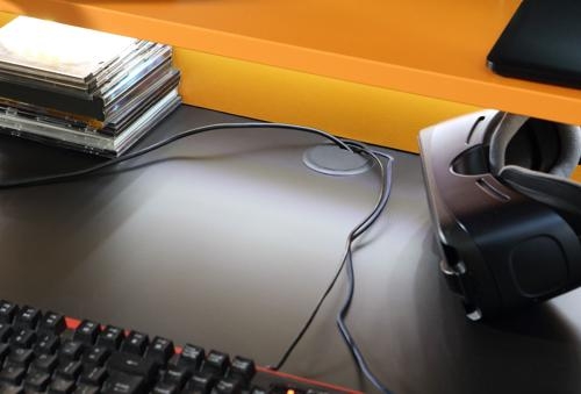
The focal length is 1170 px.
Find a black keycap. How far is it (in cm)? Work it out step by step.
Location: (133, 365)
Edge pixels: (109, 360), (156, 370)
Apparent size = sqrt((156 - 109)**2 + (370 - 360)**2) = 48 px
Physical size ~ 3.5 cm
Distance = focal length * physical size / apparent size = 1170 * 3.5 / 48 = 85.3 cm
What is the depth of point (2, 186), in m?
1.117
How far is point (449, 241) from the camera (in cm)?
91.8
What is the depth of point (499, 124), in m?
0.974
